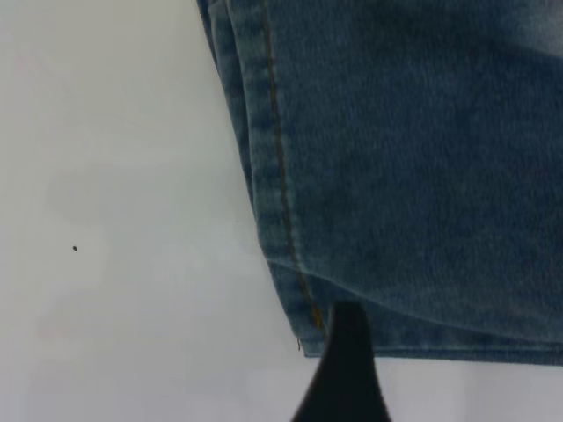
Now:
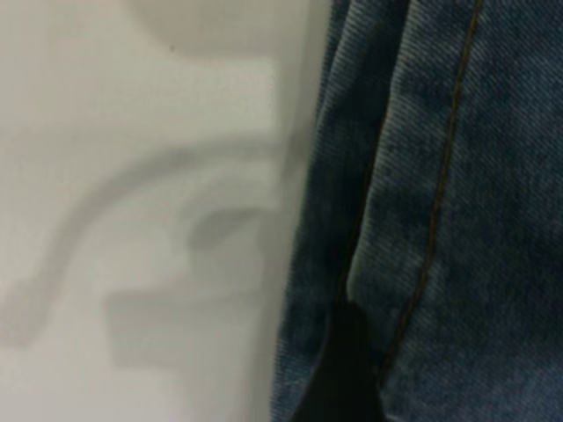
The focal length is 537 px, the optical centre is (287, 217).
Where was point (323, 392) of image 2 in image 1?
on the gripper
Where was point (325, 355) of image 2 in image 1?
on the gripper
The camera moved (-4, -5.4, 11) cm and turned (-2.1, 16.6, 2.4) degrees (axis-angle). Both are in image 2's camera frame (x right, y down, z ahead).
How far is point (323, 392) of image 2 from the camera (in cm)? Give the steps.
Same point in image 1: it moves with the camera, so can't triangulate
Depth ≈ 8.8 cm
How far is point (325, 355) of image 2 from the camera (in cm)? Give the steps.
Same point in image 1: it moves with the camera, so can't triangulate
Depth ≈ 10.1 cm
